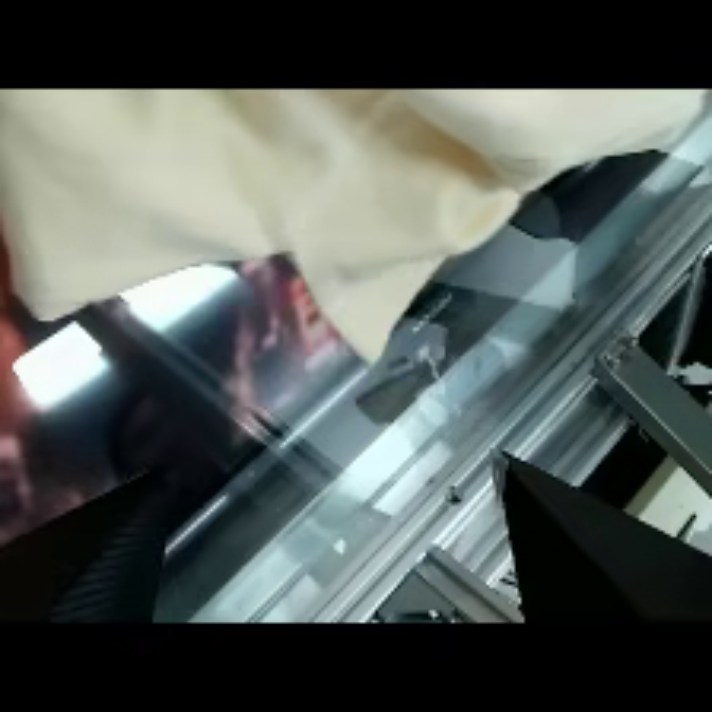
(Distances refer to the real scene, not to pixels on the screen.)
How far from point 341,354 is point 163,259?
0.375 ft

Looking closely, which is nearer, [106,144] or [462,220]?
[106,144]

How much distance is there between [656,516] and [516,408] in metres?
0.381

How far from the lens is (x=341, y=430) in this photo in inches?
12.80

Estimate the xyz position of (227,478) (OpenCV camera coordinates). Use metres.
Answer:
(-0.039, 0.041, 0.286)

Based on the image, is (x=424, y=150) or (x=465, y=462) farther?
(x=465, y=462)

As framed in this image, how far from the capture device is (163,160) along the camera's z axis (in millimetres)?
180

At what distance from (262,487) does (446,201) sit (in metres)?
0.137

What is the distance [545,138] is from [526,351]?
0.236 meters

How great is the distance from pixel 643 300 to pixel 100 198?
0.411m

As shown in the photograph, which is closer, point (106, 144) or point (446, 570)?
point (106, 144)

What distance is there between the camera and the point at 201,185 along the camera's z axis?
190 mm

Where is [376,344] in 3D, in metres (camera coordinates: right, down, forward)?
(0.017, -0.009, 0.287)

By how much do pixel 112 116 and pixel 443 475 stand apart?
0.307 m

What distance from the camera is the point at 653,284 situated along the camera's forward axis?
50.3cm

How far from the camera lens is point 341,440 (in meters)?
0.328

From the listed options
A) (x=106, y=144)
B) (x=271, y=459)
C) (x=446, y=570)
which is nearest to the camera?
(x=106, y=144)

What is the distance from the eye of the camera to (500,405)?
0.448 metres

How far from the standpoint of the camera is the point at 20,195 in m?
0.164

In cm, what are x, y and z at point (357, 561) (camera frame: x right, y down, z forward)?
(1.3, 10.1, 39.7)

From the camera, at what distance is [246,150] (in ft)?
0.640

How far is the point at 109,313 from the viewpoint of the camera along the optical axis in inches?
8.33

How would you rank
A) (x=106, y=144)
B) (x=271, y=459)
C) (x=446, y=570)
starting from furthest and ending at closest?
(x=446, y=570)
(x=271, y=459)
(x=106, y=144)
